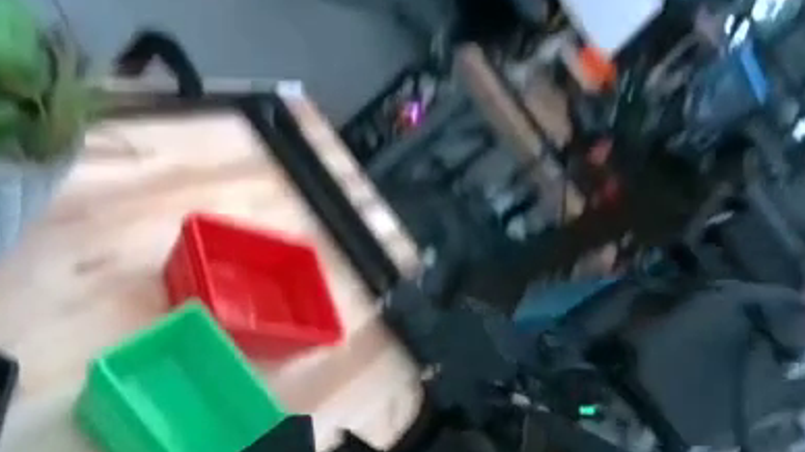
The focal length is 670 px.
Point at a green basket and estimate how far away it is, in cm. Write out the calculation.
Position in the image: (177, 405)
Edge pixels: (106, 451), (237, 353)
Apparent size = √((237 − 106)² + (451 − 353)²) = 164 px
Actual size ≈ 12.1 cm
Depth = focal length × actual size / apparent size = 670 × 12.1 / 164 = 49.4 cm
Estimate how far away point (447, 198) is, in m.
3.21
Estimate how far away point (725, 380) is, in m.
0.32
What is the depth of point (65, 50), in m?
0.42
